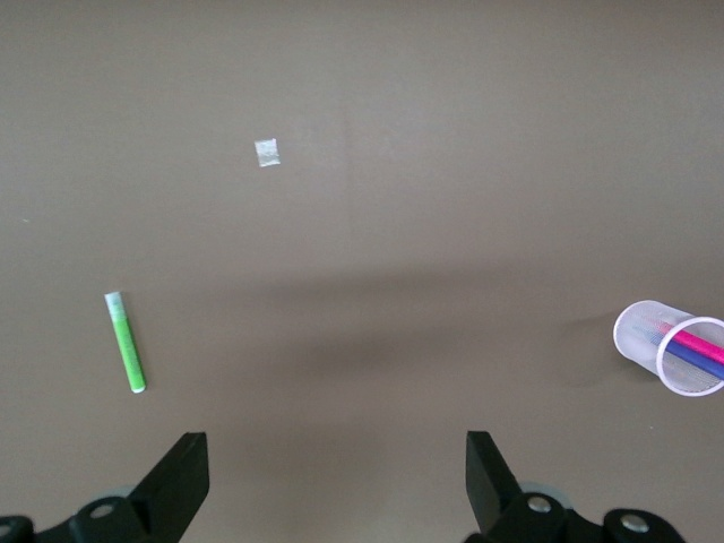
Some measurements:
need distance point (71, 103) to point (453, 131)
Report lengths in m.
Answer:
Roughly 0.442 m.
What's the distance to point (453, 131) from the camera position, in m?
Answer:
Roughly 0.511 m.
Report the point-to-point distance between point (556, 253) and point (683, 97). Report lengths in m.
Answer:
Roughly 0.229 m.
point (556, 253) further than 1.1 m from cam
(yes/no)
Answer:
No.
